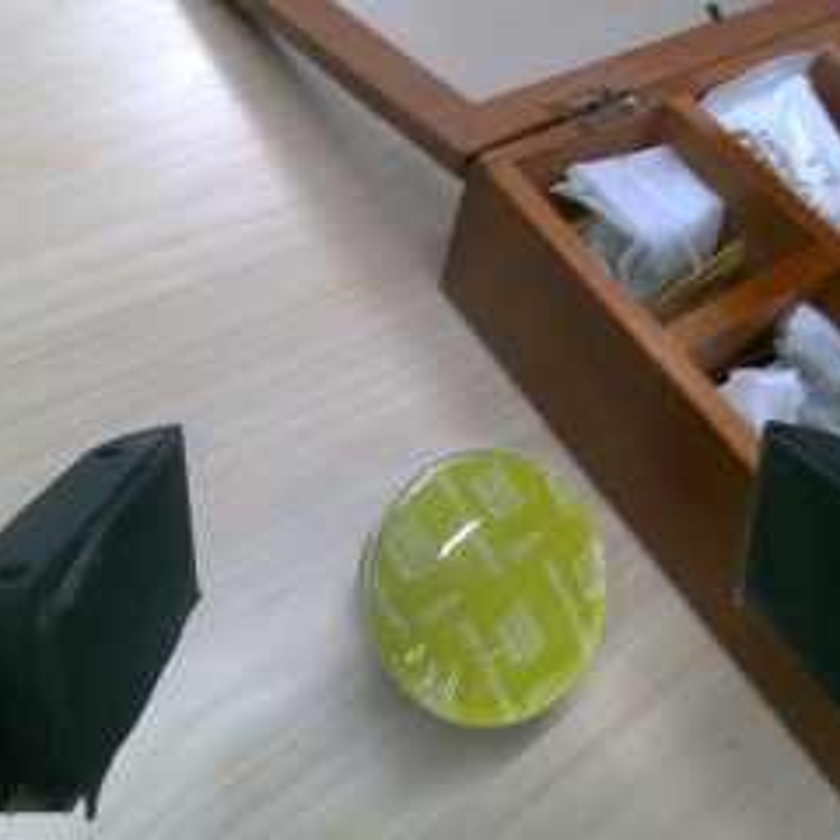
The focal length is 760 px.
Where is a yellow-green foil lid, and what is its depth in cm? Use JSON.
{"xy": [484, 561], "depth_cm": 15.2}
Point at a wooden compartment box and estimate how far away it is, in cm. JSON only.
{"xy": [614, 372], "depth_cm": 17.4}
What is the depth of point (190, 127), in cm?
24.7
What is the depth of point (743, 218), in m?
0.20
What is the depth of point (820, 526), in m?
0.08
